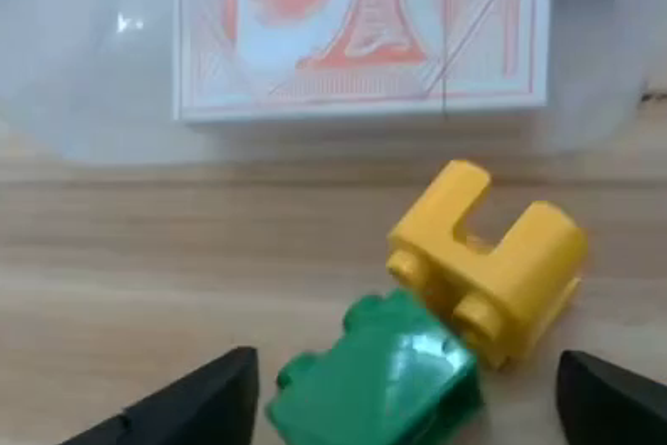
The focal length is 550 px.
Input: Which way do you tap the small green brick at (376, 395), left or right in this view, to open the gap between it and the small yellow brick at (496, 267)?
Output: left
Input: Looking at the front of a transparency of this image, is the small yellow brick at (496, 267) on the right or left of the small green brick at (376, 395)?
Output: right
